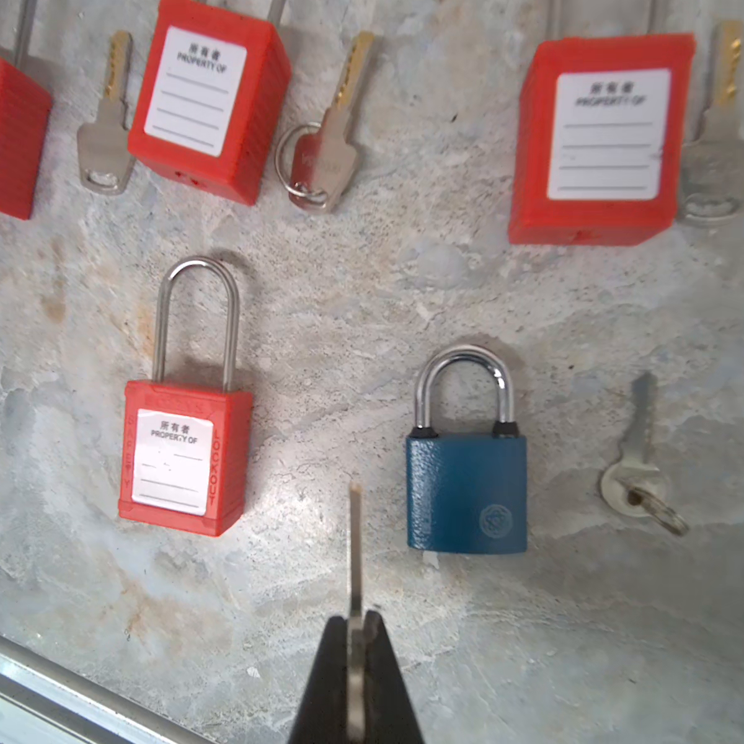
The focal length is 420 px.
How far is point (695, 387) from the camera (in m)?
0.131
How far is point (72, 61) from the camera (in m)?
0.157
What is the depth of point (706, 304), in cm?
12.8
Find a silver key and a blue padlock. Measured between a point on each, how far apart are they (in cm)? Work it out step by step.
Silver key: pixel (635, 487), depth ≈ 13.3 cm
Blue padlock: pixel (465, 471), depth ≈ 13.1 cm
Gap across the image ≈ 5.5 cm
Depth gap = 13.3 − 13.1 = 0.2 cm
Distance = √(gap across the image² + depth gap²) = √(5.5² + 0.2²) = 5.5 cm
